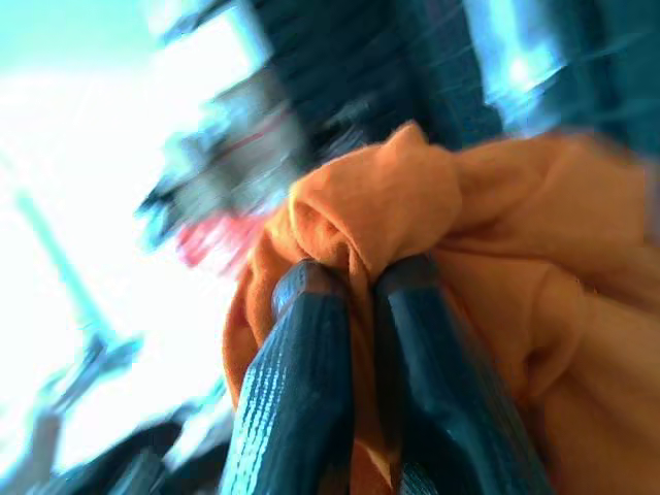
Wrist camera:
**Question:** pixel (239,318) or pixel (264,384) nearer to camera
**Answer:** Pixel (264,384)

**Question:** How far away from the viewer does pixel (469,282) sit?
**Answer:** 3.5 in

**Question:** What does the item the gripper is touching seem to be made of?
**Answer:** It seems to be made of soft, thin fabric.

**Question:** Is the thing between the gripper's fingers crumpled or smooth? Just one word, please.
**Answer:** Crumpled

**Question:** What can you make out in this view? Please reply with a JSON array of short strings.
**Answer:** ["orange cloth", "two dark gripper fingers", "blurry pinkish-red item", "blurry dark background", "bright white area"]

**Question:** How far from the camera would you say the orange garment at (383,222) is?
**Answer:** 3.2 in

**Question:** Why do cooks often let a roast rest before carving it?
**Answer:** Resting lets the juices settle back through the meat, so fewer of them run out when it is cut.

